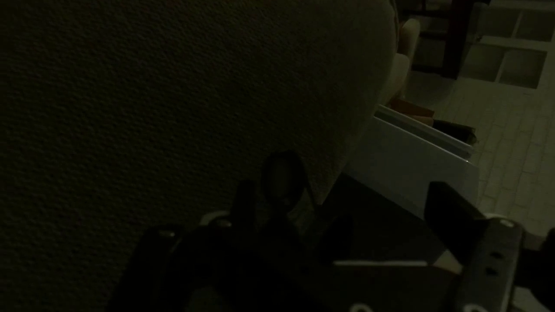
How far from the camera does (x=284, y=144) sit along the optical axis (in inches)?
8.44

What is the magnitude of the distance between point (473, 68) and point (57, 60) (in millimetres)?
2537

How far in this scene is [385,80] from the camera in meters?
0.33

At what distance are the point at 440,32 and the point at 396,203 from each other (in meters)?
2.27

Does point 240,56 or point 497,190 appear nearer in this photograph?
point 240,56

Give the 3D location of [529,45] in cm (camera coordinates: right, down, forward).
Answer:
(169.5, -76.2, 216.4)

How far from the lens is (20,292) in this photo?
132mm

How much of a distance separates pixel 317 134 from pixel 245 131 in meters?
0.07

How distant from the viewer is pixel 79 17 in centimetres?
16.6

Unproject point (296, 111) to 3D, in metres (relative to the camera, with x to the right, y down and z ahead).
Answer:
(0.012, -0.032, 0.219)

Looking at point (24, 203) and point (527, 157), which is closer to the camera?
point (24, 203)

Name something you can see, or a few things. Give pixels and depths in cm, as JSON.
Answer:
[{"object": "brown sofa", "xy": [165, 121], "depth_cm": 16.8}]

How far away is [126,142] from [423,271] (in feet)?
0.46

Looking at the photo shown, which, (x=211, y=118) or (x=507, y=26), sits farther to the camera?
(x=507, y=26)

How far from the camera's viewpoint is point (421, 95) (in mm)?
2127

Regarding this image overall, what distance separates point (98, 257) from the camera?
146mm

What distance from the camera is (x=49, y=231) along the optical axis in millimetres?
139

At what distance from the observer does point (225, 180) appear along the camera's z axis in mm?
186
